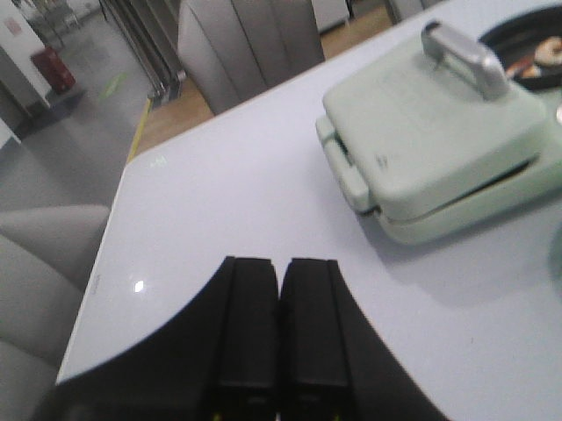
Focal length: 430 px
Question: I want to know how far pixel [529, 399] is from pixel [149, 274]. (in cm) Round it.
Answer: 48 centimeters

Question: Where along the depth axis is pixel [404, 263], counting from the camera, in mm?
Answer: 446 millimeters

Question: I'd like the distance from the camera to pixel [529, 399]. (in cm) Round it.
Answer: 31 centimeters

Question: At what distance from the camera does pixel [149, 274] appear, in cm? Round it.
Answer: 61 centimeters

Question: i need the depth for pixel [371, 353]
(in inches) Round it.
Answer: 3 inches

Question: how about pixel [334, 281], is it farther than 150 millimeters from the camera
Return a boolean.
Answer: False

